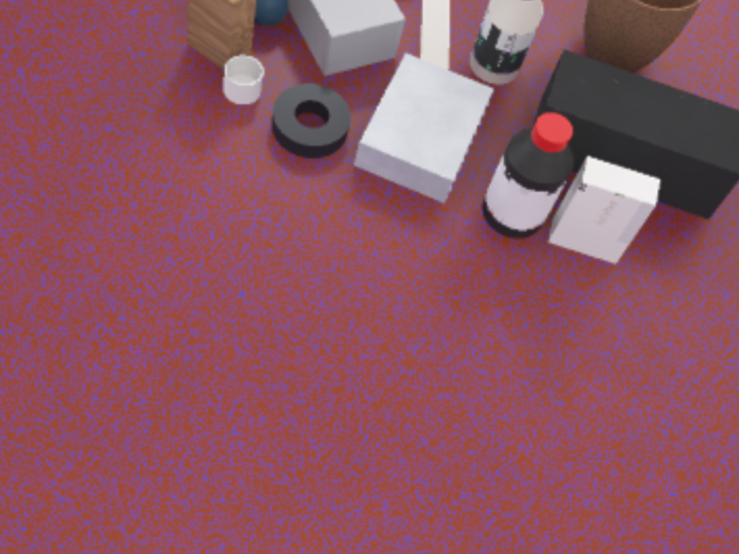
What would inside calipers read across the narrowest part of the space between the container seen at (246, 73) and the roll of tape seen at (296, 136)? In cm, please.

2 centimetres.

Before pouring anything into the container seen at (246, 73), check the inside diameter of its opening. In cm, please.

3 centimetres.

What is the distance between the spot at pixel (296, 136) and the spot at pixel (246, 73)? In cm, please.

9 centimetres.

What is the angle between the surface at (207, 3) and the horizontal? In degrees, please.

90 deg.

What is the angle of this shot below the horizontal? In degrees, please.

59 deg.

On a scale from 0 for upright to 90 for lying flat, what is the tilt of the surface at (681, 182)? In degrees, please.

0 deg.

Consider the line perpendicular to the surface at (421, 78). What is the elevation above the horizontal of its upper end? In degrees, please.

90 deg.

